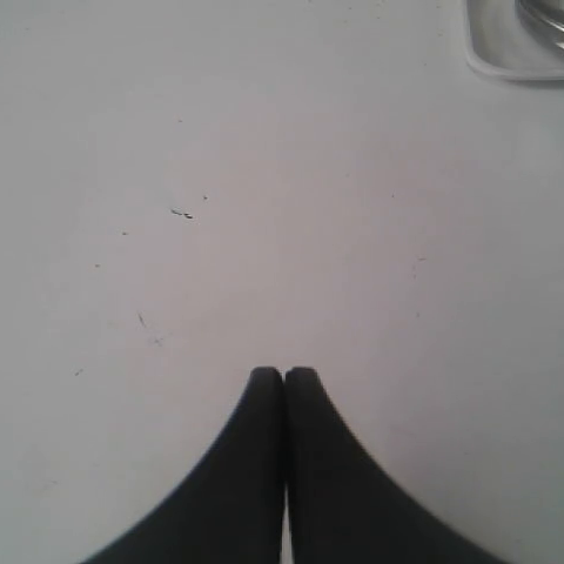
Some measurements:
Question: How far am I from the white tray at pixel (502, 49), measured at the fingertips?
(A) 22 centimetres (B) 56 centimetres (C) 14 centimetres (D) 35 centimetres
Answer: (D) 35 centimetres

